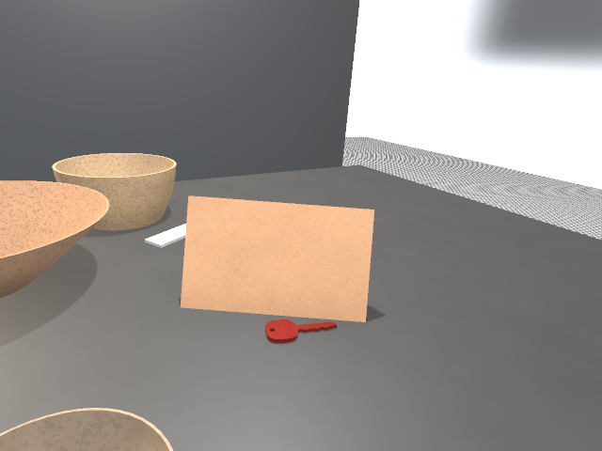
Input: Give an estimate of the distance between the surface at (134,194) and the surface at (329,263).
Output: About 10.3 in
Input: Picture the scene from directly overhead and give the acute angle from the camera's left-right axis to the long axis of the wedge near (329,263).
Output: About 2°
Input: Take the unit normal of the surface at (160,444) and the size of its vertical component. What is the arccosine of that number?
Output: About 80°
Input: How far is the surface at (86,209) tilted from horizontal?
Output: About 44°
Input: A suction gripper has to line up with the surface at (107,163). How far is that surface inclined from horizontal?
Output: About 80°
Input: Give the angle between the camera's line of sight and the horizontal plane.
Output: About 21°
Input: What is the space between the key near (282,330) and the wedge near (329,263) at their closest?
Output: About 0.3 in
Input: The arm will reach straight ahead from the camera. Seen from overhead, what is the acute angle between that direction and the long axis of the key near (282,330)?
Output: About 75°
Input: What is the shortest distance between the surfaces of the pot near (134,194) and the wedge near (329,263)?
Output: About 5.9 in
